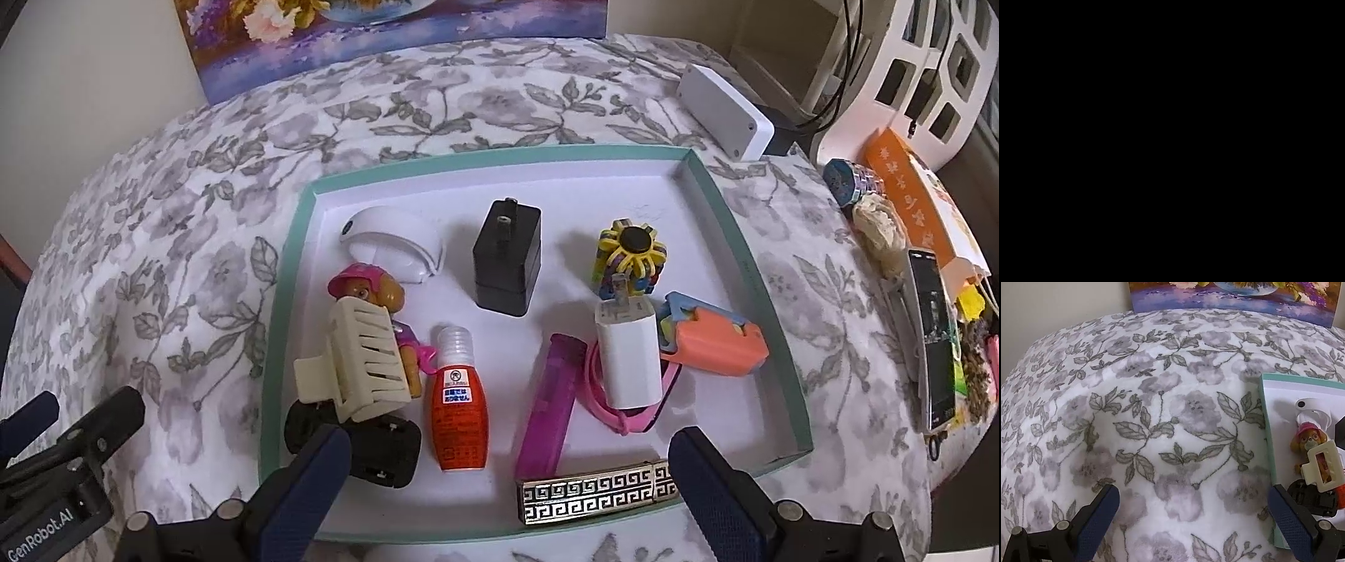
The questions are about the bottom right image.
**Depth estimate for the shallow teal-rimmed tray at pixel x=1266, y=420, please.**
Maybe 20.7 centimeters.

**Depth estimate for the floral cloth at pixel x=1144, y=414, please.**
Maybe 27.0 centimeters.

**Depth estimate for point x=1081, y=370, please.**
Maybe 36.2 centimeters.

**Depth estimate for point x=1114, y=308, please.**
Maybe 50.9 centimeters.

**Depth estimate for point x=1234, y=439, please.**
Maybe 22.9 centimeters.

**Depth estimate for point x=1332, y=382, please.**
Maybe 21.9 centimeters.

